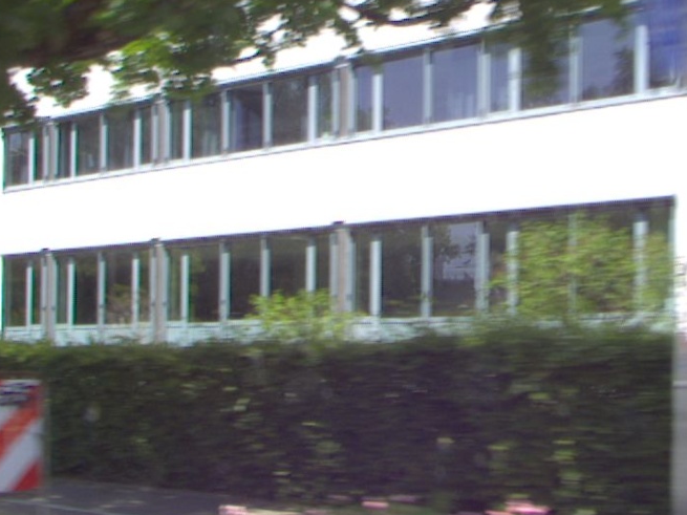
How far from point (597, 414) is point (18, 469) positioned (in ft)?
14.5

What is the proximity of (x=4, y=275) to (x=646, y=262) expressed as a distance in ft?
59.3

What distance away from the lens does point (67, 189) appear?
25514mm

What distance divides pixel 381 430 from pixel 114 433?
382 cm

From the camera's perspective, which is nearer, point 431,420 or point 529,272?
point 431,420

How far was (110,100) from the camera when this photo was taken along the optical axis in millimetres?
9134

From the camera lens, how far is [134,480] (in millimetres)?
11912

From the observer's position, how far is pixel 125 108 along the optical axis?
9469 mm

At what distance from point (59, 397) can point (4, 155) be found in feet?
52.9

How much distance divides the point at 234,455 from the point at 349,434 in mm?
1481

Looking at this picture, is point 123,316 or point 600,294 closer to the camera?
point 600,294

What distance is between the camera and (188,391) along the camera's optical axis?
429 inches

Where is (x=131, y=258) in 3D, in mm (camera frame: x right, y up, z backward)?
(-5801, -63, -28983)

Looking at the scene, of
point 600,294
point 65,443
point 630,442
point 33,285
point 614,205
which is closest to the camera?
point 630,442

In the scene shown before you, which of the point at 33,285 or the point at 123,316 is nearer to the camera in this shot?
the point at 123,316

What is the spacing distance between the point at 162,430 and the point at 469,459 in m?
3.83

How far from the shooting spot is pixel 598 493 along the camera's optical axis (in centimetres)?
811

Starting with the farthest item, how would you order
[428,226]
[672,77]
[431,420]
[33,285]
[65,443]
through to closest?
[33,285]
[428,226]
[65,443]
[431,420]
[672,77]

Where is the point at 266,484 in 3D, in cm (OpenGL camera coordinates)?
(-77, -222, -1039)

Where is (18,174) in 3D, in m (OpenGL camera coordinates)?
(-8.98, 2.16, -29.58)

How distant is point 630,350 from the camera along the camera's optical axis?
814 cm

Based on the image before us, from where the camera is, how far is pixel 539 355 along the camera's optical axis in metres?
8.66

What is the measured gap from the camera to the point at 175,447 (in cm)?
1126
